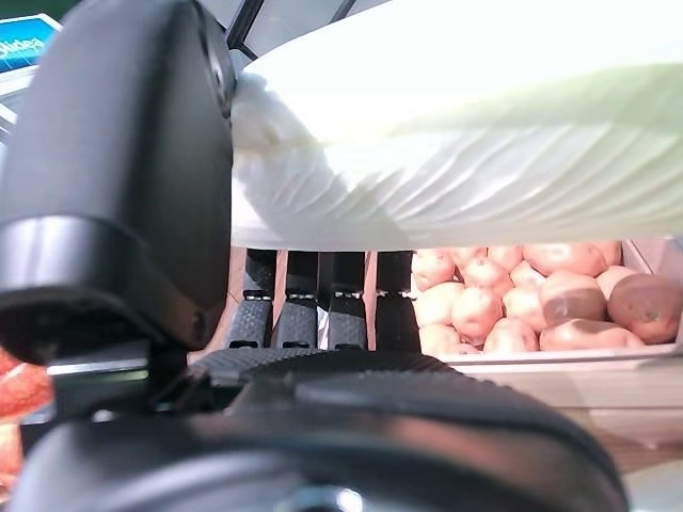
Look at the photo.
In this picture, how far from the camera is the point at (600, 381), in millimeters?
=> About 268 mm
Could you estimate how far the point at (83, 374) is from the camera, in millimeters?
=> About 48 mm
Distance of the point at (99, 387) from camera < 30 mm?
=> No
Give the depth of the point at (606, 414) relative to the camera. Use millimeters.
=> About 280 mm
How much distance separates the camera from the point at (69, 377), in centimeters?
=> About 4.8 cm
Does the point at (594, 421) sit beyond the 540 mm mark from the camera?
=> No
